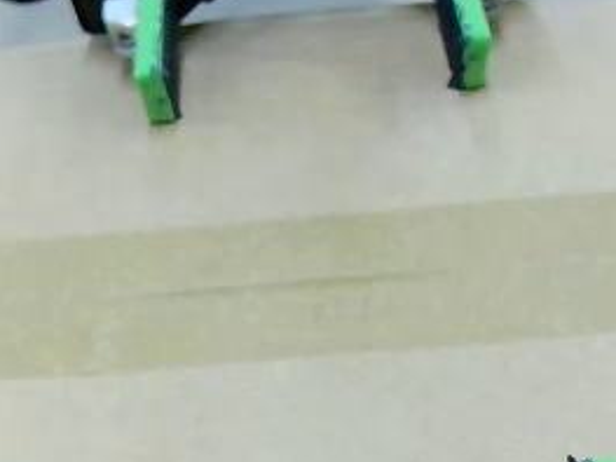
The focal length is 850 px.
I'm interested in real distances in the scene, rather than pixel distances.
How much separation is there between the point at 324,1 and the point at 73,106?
0.903ft

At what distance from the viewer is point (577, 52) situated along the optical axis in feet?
0.854

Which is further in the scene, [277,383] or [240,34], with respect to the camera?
[240,34]

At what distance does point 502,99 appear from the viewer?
24.5cm

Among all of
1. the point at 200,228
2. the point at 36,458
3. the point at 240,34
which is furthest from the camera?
the point at 240,34

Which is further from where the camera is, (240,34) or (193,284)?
(240,34)

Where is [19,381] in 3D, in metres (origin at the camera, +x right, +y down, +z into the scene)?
(-0.063, 0.032, 0.176)

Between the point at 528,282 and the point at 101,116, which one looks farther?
the point at 101,116

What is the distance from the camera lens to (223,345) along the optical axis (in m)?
0.180

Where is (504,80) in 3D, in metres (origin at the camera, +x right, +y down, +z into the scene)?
(0.059, -0.046, 0.252)

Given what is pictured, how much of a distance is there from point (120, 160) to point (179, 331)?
0.068m

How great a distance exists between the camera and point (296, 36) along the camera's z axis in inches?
10.93

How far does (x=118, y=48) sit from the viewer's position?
278 millimetres

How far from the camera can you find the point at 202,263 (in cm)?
19.7

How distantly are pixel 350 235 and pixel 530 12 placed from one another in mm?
126

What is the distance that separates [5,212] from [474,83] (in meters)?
0.138

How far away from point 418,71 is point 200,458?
145mm

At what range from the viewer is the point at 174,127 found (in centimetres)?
24.7

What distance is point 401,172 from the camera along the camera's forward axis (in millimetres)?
225

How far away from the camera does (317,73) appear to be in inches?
10.22

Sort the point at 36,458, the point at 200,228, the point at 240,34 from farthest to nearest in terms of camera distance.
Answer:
the point at 240,34 > the point at 200,228 > the point at 36,458

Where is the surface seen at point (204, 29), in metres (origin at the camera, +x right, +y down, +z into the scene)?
(-0.035, -0.069, 0.285)
